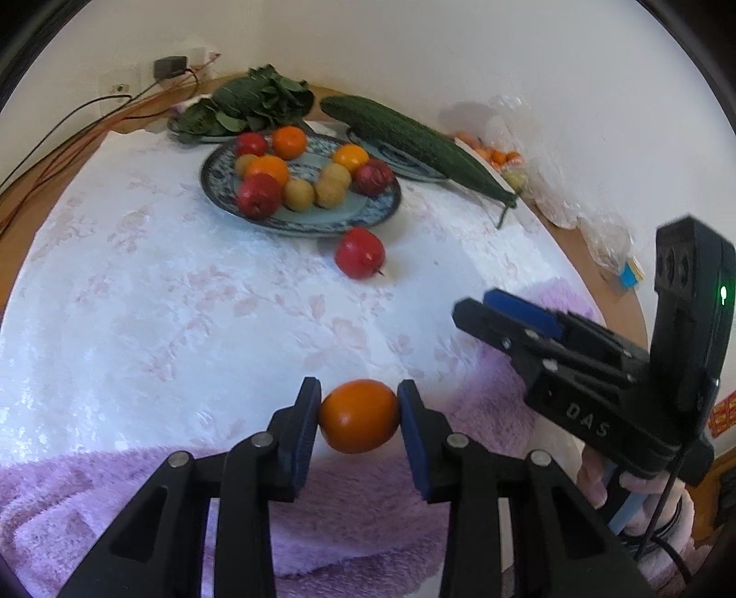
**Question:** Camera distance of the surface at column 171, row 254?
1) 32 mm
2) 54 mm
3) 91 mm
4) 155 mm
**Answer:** 4

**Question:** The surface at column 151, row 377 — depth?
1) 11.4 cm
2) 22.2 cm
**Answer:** 1

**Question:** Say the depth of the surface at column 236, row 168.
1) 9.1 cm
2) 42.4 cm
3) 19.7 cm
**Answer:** 3

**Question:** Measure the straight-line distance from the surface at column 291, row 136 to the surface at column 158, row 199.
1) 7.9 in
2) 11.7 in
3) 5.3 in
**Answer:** 3

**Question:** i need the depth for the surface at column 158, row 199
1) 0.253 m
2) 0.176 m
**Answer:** 2

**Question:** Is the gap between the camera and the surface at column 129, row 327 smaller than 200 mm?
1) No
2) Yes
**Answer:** 2

